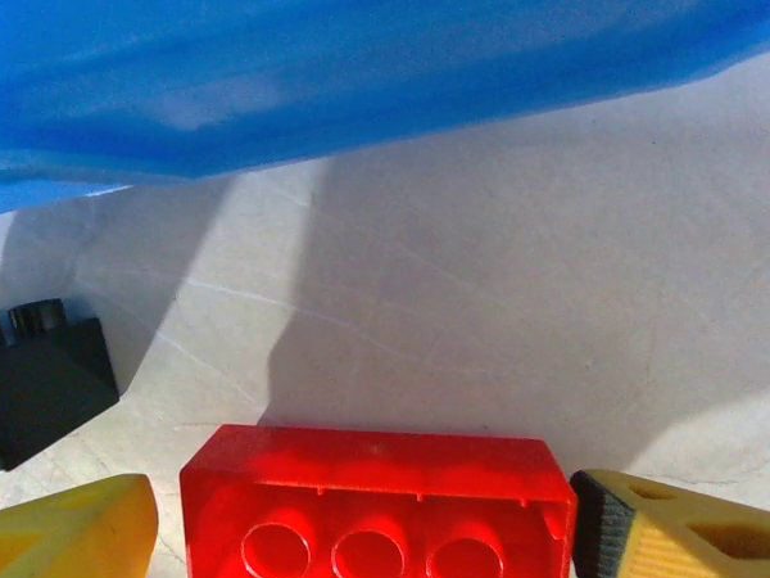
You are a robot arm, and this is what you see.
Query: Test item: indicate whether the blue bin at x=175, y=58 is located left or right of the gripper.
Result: Left.
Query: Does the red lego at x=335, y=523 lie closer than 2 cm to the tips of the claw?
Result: Yes.
